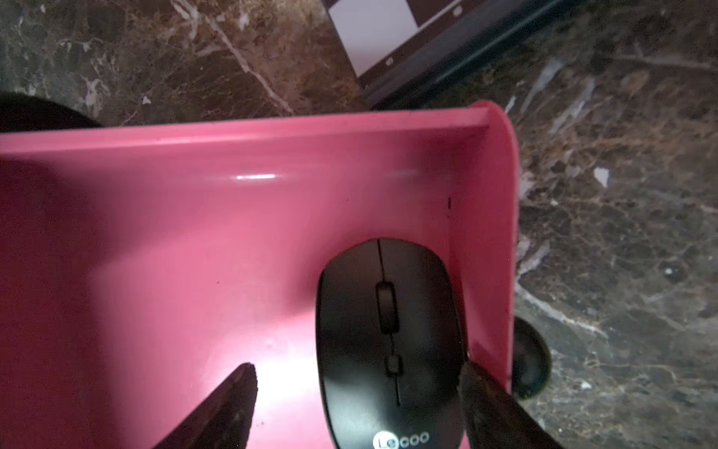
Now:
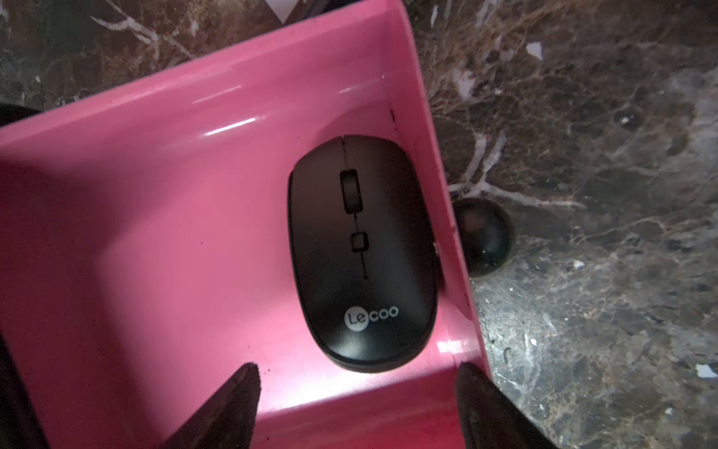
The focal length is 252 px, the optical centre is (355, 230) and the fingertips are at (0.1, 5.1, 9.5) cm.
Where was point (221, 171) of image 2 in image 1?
[252, 211]
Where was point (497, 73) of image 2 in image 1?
[557, 185]
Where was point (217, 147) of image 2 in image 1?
[250, 190]
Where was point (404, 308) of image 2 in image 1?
[435, 436]
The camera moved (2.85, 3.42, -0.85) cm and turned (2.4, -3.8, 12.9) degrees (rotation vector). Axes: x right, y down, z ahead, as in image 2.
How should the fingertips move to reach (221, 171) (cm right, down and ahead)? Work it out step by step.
Match in image 1: (252, 211)
Lens distortion: small
With the camera's turn undone = (252, 211) rotated by (-2.4, 3.8, -12.9) degrees = (271, 243)
Parallax in y = 243 − 171 = 72 px
Pixels from centre = 243 − 230 = 13 px
Depth = (focal length × move down − pixels from centre × move ahead) ÷ parallax = (252 × 3.42 − 13 × (-0.85)) ÷ 72 = (861.84 − (-11.05)) ÷ 72 = 872.89 ÷ 72 = 12.1 cm
Right of the camera = (x − centre x) × depth ÷ focal length = (221 − 355) × 12.1 ÷ 252 = -6.4 cm
Down from the camera = (y − centre y) × depth ÷ focal length = (171 − 230) × 12.1 ÷ 252 = -2.8 cm
From the fingertips = (right, down, depth) − fingertips = (-6.4, -2.8, 12.1) − (0.1, 5.1, 9.5) = (-6.5, -7.9, 2.6) cm
Is that point where the fingertips would close? no
